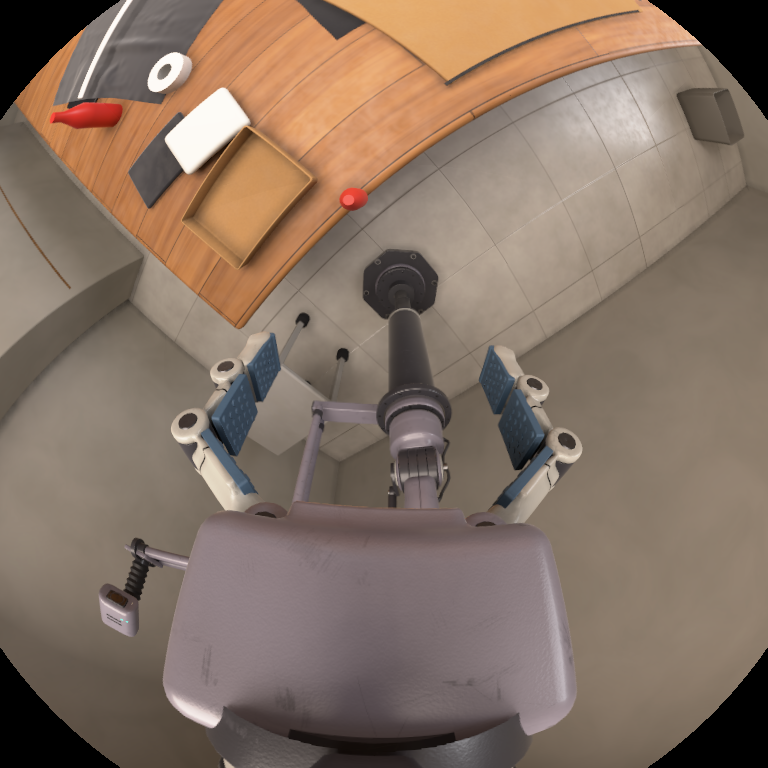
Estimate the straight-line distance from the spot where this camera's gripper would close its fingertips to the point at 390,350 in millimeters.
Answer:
653

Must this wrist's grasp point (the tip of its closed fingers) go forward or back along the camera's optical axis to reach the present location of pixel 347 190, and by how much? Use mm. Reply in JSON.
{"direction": "forward", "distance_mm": 241}

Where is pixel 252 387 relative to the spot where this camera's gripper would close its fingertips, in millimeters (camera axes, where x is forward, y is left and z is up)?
(-23, 58, -16)

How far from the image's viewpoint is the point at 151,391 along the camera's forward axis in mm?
1231

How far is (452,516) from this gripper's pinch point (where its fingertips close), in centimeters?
9.6

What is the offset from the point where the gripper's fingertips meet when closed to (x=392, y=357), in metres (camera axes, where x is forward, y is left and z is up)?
(0.606, -0.024, 0.056)

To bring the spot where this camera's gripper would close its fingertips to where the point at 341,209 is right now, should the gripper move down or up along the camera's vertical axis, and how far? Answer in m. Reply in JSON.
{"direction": "up", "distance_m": 0.348}

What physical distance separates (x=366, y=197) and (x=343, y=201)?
10.5 centimetres

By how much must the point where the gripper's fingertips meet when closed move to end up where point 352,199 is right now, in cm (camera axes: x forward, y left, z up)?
(23.7, 4.9, 27.7)

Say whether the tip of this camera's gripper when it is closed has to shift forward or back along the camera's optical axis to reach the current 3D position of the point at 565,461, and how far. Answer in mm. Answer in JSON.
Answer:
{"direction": "back", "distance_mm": 60}

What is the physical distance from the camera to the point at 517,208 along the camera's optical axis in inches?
40.90

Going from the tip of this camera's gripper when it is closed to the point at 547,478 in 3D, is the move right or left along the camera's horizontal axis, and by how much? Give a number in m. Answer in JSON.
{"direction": "right", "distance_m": 0.055}

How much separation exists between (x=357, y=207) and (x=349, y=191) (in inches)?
1.35

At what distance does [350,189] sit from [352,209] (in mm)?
36

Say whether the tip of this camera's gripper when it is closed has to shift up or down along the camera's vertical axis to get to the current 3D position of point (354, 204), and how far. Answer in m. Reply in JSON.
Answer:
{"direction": "up", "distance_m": 0.275}

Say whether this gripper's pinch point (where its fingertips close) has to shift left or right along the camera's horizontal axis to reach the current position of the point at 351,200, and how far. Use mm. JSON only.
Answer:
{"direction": "left", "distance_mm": 50}

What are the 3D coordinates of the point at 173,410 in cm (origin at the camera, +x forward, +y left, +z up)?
(130.8, 122.4, -15.4)

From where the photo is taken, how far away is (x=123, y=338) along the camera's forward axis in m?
1.18

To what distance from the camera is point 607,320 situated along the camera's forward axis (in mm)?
1197

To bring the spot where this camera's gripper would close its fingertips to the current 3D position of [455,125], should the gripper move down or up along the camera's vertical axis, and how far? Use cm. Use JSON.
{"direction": "up", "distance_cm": 49.9}
